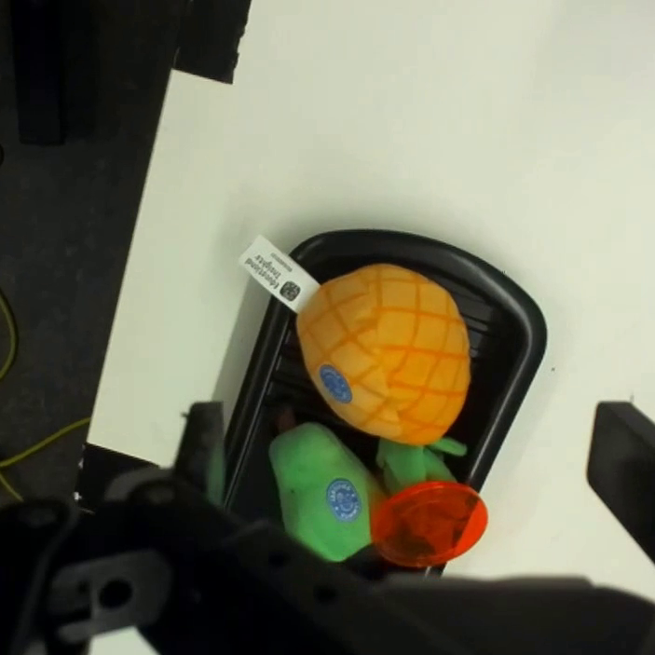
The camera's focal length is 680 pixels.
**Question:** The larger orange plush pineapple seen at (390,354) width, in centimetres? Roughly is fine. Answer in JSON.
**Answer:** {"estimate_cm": 8}

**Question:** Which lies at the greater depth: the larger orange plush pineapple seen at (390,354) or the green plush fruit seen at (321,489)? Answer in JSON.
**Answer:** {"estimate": "green plush fruit"}

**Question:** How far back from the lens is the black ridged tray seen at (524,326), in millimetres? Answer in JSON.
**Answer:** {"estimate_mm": 372}

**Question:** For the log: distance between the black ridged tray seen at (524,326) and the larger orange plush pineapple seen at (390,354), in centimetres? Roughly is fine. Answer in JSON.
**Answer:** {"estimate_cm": 10}

